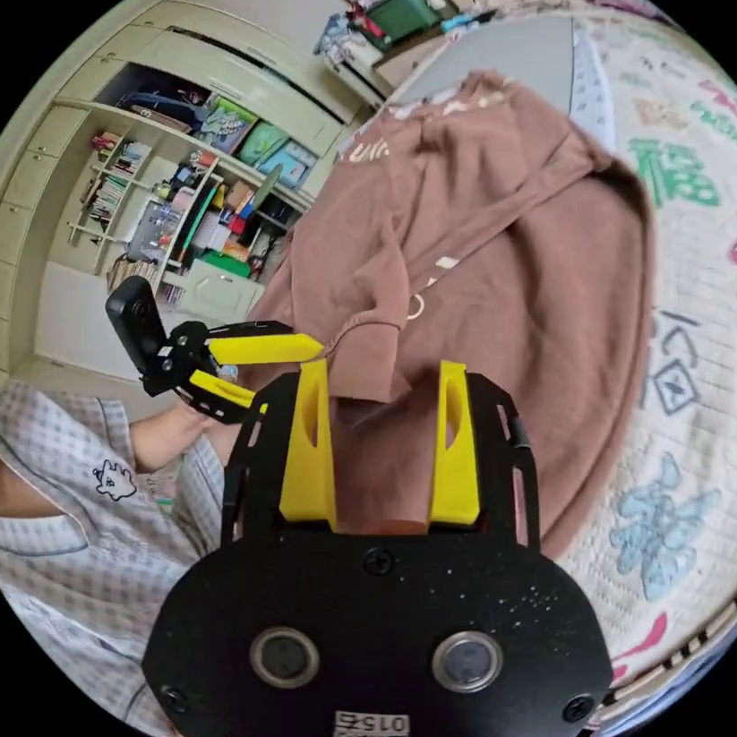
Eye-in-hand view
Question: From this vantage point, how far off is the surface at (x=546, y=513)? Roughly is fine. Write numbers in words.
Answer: thirteen centimetres

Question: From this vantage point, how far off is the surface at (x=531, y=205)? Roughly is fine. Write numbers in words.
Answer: eighteen centimetres

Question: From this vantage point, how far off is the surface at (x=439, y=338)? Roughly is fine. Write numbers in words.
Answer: twenty-three centimetres

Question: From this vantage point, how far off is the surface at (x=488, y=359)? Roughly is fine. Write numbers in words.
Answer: nineteen centimetres

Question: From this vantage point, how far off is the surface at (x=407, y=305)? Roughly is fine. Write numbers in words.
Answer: twenty-two centimetres

